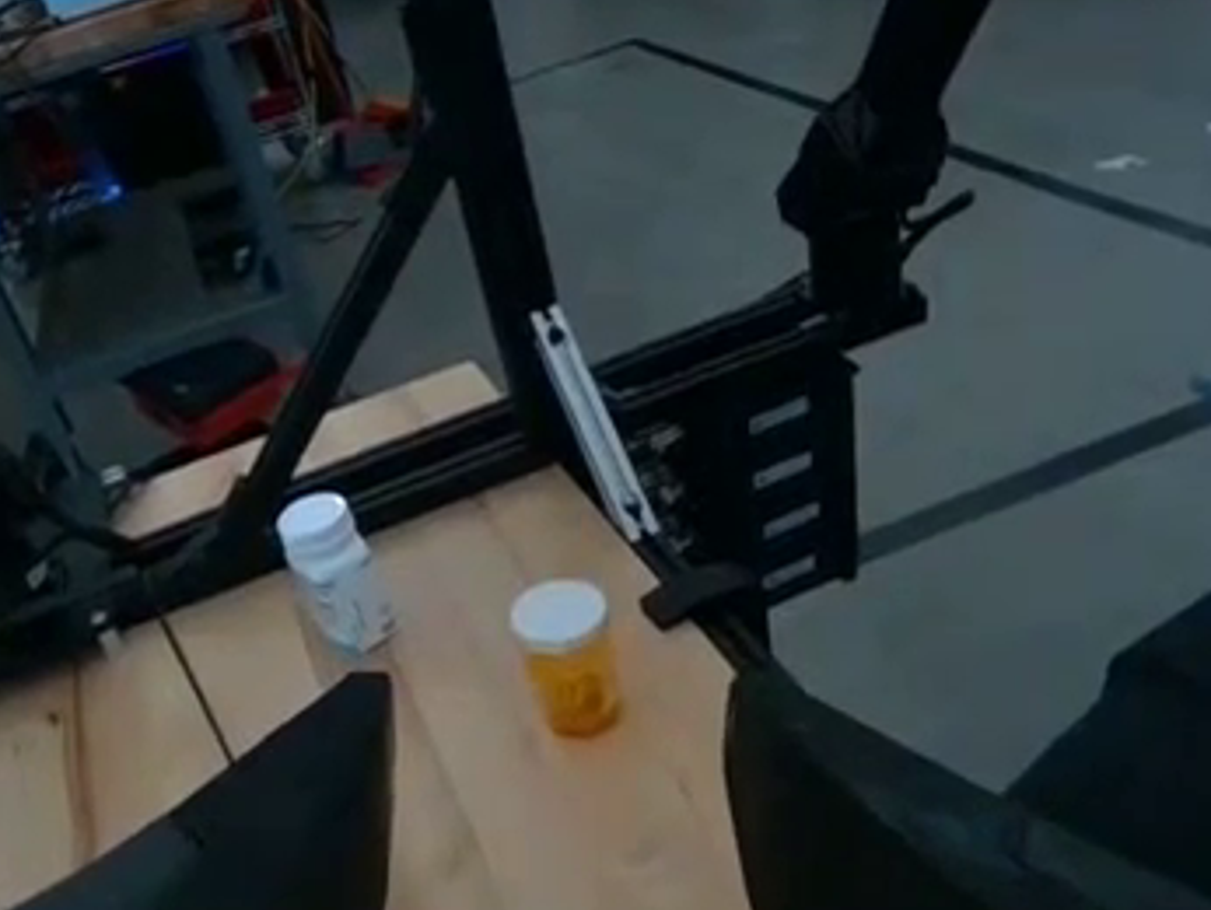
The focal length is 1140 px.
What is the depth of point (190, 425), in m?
2.296
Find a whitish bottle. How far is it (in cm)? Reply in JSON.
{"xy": [337, 572], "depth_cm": 60.4}
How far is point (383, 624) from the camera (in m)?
0.643
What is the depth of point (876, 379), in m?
2.361
